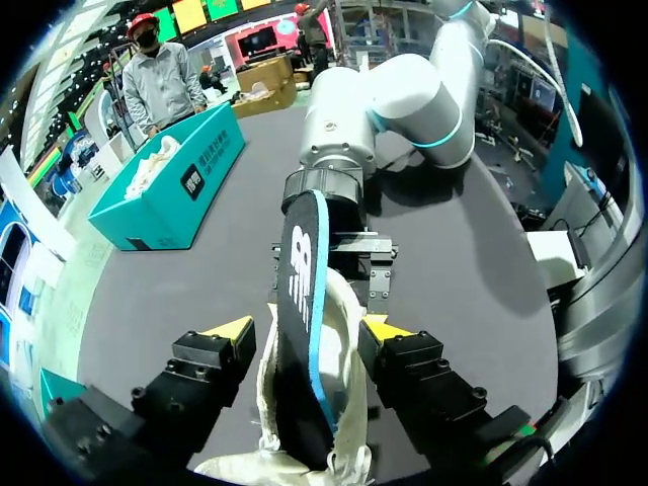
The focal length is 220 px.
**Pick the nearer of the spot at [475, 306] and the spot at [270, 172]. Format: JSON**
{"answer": "spot at [475, 306]"}

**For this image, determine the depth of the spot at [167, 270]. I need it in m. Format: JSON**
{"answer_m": 0.326}

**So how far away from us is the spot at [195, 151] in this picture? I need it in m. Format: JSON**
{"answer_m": 0.345}

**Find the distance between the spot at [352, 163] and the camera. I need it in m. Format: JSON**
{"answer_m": 0.219}

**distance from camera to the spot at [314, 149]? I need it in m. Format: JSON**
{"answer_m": 0.223}

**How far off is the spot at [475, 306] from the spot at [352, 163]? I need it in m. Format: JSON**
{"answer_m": 0.233}

